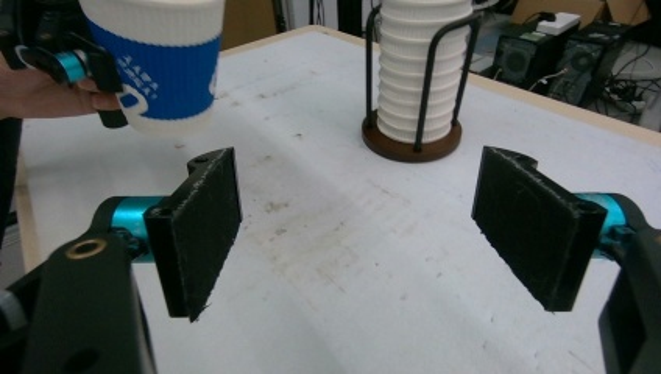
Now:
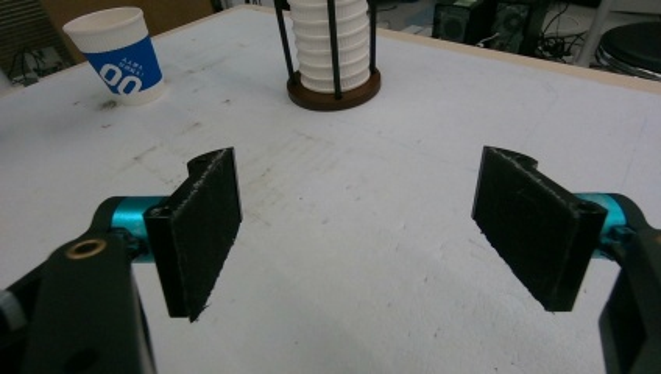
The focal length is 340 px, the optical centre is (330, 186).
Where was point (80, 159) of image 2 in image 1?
[153, 180]
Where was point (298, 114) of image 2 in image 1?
[373, 161]
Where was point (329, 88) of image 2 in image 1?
[409, 138]
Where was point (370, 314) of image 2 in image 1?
out of view
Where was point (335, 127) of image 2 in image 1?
[413, 182]
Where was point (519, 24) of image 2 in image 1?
[589, 63]
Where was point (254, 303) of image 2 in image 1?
out of view
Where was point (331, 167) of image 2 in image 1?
[408, 231]
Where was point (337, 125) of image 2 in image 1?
[414, 180]
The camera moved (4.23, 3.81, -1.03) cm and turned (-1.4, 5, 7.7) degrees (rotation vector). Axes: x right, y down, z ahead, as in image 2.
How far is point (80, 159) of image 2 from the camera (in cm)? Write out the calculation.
In image 1: (153, 180)
Lens distortion: small
With the camera's turn undone = (153, 180) rotated by (1.4, -5, -7.7) degrees = (114, 198)
Disparity in y = 198 - 159 = 39 px
Pixels from centre = 198 - 186 = 12 px
Depth = (focal length * move down - pixels from centre * move ahead) / disparity = (340 * 3.81 - 12 * (-1.03)) / 39 = (1295.4 - (-12.36)) / 39 = 1307.76 / 39 = 33.5 cm
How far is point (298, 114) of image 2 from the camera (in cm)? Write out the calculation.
In image 1: (373, 161)
Lens distortion: small
With the camera's turn undone = (373, 161) rotated by (1.4, -5, -7.7) degrees = (339, 149)
Disparity in x = 339 - 298 = 41 px
Pixels from centre = 339 - 330 = 9 px
Depth = (focal length * move right - pixels from centre * move ahead) / disparity = (340 * 4.23 - 9 * (-1.03)) / 41 = (1438.2 - (-9.27)) / 41 = 1447.47 / 41 = 35.3 cm
